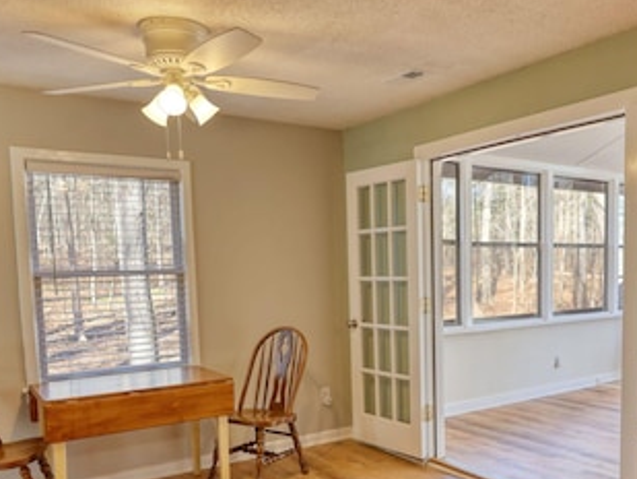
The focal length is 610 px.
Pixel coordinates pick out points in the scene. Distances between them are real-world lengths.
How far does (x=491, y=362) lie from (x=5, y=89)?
4.14m

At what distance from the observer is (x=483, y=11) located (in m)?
2.52

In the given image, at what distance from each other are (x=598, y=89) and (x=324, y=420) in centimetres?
296

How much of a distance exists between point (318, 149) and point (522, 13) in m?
2.25

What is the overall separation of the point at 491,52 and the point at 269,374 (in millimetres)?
2479

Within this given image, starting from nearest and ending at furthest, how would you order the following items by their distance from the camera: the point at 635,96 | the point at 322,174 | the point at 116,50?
the point at 635,96 → the point at 116,50 → the point at 322,174

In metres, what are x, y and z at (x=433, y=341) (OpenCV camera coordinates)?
(0.77, 0.68, 3.89)

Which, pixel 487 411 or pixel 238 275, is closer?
pixel 238 275

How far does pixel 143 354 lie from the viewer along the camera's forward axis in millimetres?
3897

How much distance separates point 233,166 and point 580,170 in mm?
3641

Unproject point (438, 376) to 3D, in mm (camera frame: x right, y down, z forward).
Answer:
(799, 911, 3885)

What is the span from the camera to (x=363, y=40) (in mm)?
2873

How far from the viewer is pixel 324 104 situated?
3.96 meters

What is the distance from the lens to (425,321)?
3871mm

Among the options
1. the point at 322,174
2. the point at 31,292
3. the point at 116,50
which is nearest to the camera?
the point at 116,50

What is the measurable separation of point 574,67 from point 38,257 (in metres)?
3.04

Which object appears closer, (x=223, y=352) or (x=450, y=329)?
(x=223, y=352)

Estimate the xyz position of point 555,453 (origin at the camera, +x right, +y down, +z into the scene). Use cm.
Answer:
(164, 147, 390)

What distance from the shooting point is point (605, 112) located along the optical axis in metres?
2.73

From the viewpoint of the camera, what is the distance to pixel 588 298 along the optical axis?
6143mm

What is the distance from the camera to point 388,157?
424 centimetres

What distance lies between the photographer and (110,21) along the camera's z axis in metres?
2.70
